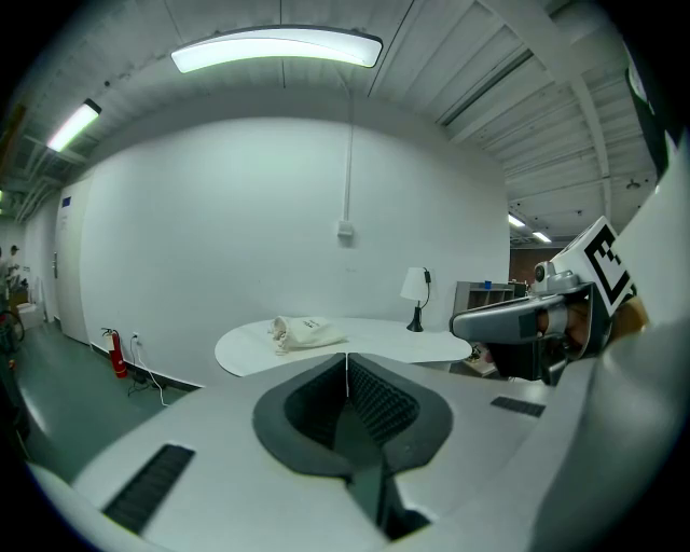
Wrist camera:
Which one's further back, the bag seen at (303, 330) or point (426, 311)? Answer in a sentence.
=> Looking at the bag seen at (303, 330) and point (426, 311), the one further back is point (426, 311).
Which object, point (352, 231) or point (486, 210), has more distance to the camera? Answer in a sentence.
=> In this photo, of point (352, 231) and point (486, 210), the more distant one is point (486, 210).
What distance separates point (327, 314) from the camera? Use cm. Answer in a sentence.
=> Point (327, 314) appears at a camera distance of 104.2 centimeters.
Tell me how far it is between point (385, 162) and point (251, 291). Use cm. Answer in a sentence.
=> The Euclidean distance from point (385, 162) to point (251, 291) measures 130.8 centimeters.
From the camera, how far is point (251, 291)? Use cm. Answer in a sentence.
=> In this image, the depth of point (251, 291) is roughly 93.6 centimeters.
the depth at point (453, 157)? Use cm. Answer in a sentence.
=> Point (453, 157) is at a depth of 119.4 centimeters.
